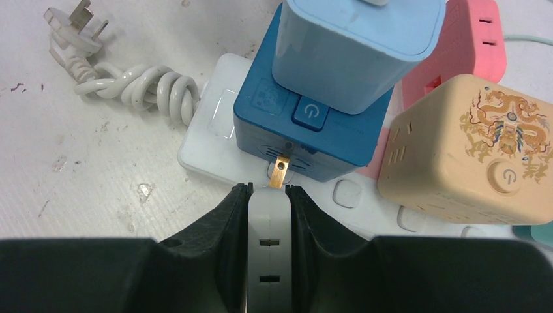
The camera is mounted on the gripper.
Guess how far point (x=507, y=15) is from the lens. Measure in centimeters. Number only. 23.5
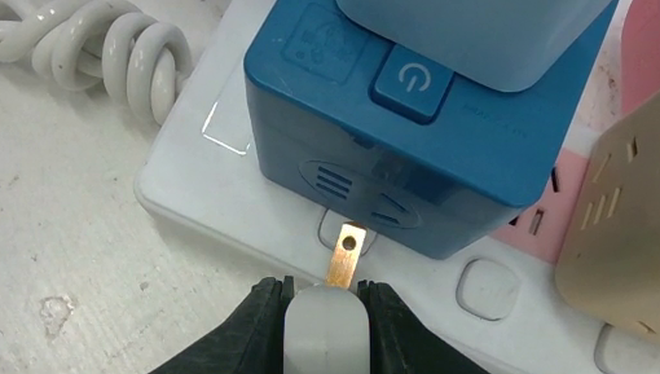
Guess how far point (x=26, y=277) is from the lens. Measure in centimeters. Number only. 17.6
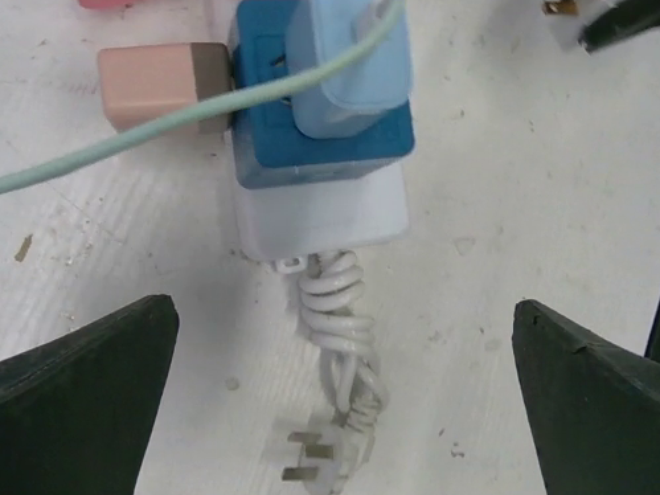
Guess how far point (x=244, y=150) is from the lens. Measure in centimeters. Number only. 21.1
